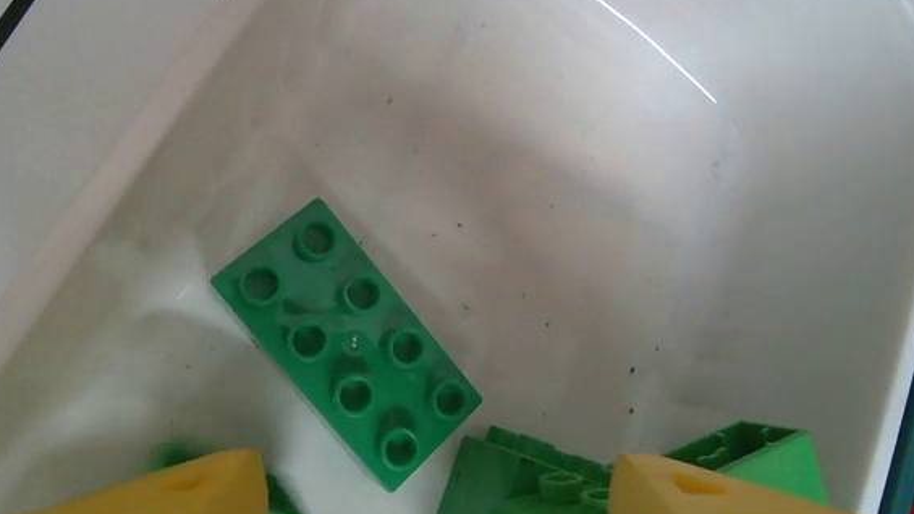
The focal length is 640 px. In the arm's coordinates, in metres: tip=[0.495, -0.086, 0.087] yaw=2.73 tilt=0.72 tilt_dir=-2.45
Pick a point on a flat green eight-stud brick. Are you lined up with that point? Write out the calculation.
Flat green eight-stud brick: at (346, 346)
Spot straight below the gripper: (346, 440)
Offset right in the image: about -0.001 m
Offset up in the image: about 0.022 m
Image right, in the arm's axes = (cos(yaw), sin(yaw)) = (cos(2.73), sin(2.73)) = (-0.916, 0.400)
Image up, in the arm's axes = (-sin(yaw), cos(yaw)) = (-0.400, -0.916)
Move = offset right * image right + offset up * image up = -0.001 * (-0.916, 0.400) + 0.022 * (-0.400, -0.916) = (-0.008, -0.021) m
Goal = tip + move = (0.495, -0.086) + (-0.008, -0.021) = (0.487, -0.107) m
Length of the move = sqrt((-0.008)^2 + (-0.021)^2) = 0.022 m
Lined up (within 0.02 m)? 0.022 >= 0.02, so no
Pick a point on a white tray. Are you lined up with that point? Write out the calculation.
White tray: at (596, 102)
Spot straight below the gripper: (346, 440)
Offset right in the image: about 0.081 m
Offset up in the image: about 0.097 m
Image right, in the arm's axes = (cos(yaw), sin(yaw)) = (cos(2.73), sin(2.73)) = (-0.916, 0.400)
Image up, in the arm's axes = (-sin(yaw), cos(yaw)) = (-0.400, -0.916)
Move = offset right * image right + offset up * image up = 0.081 * (-0.916, 0.400) + 0.097 * (-0.400, -0.916) = (-0.113, -0.056) m
Goal = tip + move = (0.495, -0.086) + (-0.113, -0.056) = (0.382, -0.142) m
Length of the move = sqrt((-0.113)^2 + (-0.056)^2) = 0.126 m
Lined up (within 0.02 m)? 0.126 >= 0.02, so no
